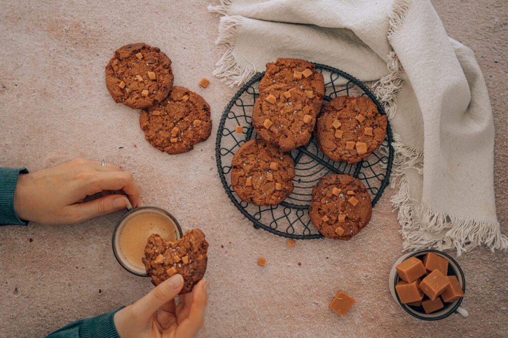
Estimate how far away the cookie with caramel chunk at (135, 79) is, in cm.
62.8
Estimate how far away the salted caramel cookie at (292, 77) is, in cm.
61.9
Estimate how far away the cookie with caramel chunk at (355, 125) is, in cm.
61.5
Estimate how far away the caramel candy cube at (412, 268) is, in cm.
59.3
